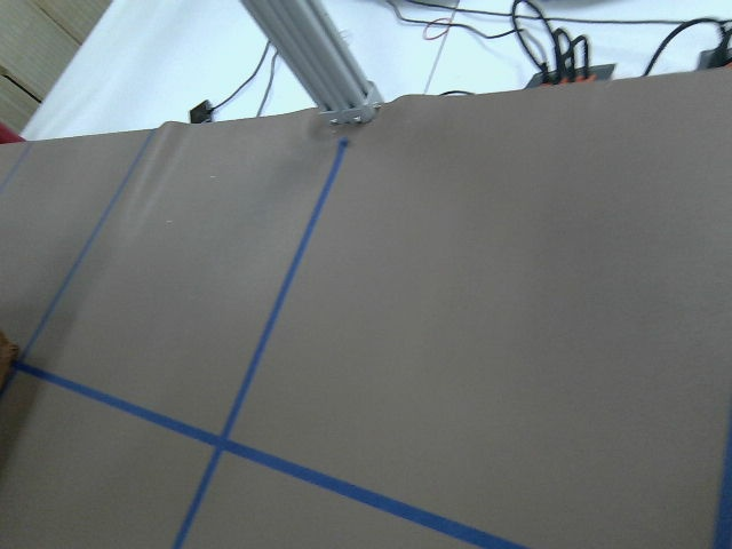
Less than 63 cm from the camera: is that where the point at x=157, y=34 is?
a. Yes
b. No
b
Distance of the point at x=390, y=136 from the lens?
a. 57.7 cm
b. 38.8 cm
a
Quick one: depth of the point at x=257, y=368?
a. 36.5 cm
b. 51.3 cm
b
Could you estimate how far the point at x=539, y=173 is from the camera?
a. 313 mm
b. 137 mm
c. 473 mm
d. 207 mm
c
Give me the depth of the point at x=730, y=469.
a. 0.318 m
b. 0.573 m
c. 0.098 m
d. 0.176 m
a
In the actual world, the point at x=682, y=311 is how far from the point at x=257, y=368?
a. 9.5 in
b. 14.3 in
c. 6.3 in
b
